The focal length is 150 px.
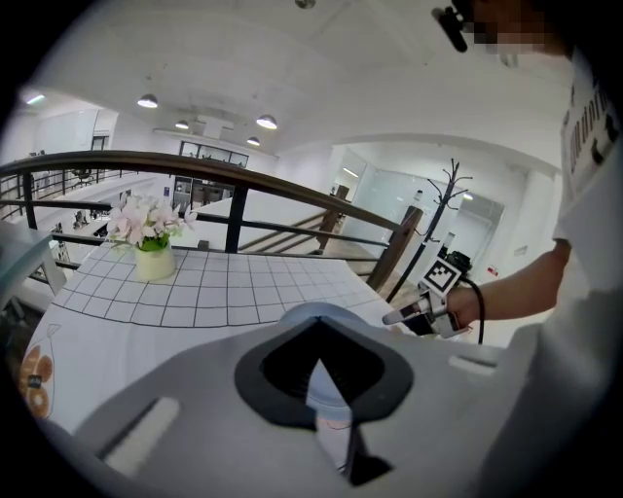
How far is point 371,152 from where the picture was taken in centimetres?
344.7

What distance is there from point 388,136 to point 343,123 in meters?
1.162

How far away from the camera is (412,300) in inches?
86.54

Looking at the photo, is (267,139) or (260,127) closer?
(260,127)

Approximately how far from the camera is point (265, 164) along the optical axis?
6.099 metres

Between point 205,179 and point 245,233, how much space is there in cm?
170.9

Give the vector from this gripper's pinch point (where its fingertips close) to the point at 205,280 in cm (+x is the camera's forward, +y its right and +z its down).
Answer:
(21.6, -29.0, 3.6)

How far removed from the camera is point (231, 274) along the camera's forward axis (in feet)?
1.270

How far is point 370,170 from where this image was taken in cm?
381.6

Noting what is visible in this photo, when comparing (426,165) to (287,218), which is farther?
(426,165)

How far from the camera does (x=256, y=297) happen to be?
13.87 inches

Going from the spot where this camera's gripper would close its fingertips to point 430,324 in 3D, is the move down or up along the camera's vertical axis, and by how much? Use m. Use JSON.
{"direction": "down", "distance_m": 0.123}

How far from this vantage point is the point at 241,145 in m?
5.036

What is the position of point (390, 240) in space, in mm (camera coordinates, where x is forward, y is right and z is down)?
(1411, 794, -61)

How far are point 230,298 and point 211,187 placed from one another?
24.160 feet

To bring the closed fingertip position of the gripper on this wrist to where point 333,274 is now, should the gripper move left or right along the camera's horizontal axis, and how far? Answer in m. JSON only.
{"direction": "right", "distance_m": 0.072}

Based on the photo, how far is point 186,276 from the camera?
30.5 centimetres

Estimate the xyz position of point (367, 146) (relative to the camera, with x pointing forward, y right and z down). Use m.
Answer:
(3.206, 1.373, -2.585)

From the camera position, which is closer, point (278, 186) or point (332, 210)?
point (278, 186)

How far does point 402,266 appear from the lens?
3.188 m

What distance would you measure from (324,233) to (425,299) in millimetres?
717

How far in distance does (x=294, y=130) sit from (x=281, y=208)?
373.3 centimetres

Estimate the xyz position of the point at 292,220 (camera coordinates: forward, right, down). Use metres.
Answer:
(2.354, -0.351, -0.433)

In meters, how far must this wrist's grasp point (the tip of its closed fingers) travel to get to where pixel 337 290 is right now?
0.415

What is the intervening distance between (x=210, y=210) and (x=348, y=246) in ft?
10.312

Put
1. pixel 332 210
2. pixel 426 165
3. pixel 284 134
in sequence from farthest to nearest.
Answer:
1. pixel 284 134
2. pixel 426 165
3. pixel 332 210

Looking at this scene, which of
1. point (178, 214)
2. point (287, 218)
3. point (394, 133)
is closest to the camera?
point (178, 214)
